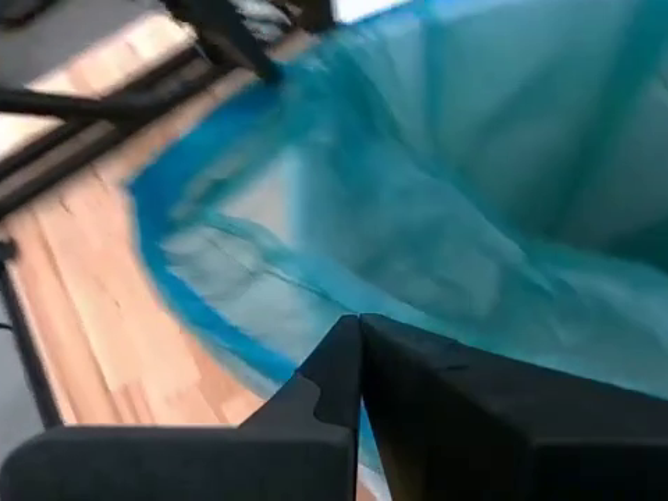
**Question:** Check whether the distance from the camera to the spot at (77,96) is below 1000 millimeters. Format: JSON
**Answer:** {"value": true}

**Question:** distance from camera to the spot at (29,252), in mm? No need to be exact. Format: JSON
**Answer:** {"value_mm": 510}

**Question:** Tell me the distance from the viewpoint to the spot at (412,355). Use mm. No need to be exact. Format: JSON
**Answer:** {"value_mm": 72}

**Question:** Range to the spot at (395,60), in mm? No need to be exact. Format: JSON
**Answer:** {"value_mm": 191}

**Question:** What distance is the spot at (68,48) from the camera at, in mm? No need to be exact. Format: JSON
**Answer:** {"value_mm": 1785}

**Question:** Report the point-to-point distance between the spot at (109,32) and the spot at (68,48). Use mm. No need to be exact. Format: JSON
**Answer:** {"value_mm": 179}

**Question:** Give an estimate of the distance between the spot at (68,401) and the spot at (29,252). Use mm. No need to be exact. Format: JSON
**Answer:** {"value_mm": 191}

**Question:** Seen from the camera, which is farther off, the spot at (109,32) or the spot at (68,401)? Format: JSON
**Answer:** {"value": "spot at (109,32)"}

